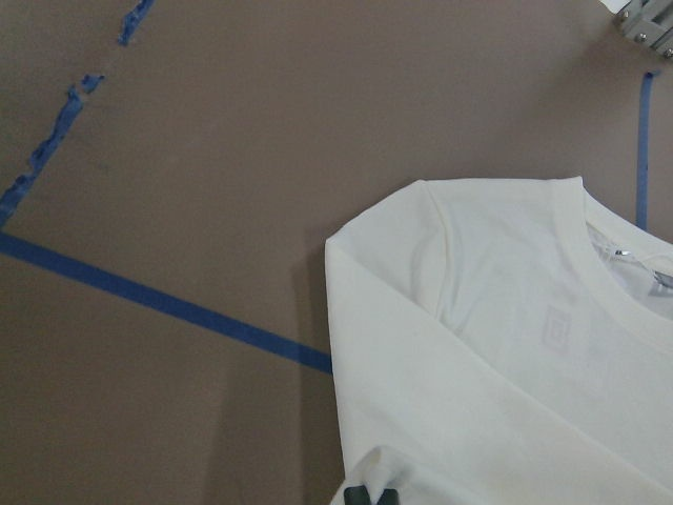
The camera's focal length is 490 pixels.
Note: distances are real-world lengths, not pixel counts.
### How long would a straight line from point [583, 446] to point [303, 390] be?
about 0.167 metres

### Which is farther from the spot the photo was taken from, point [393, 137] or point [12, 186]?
point [393, 137]

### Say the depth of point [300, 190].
about 0.309 metres

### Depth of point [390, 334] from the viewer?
about 0.278 metres

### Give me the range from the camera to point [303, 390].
about 0.265 metres

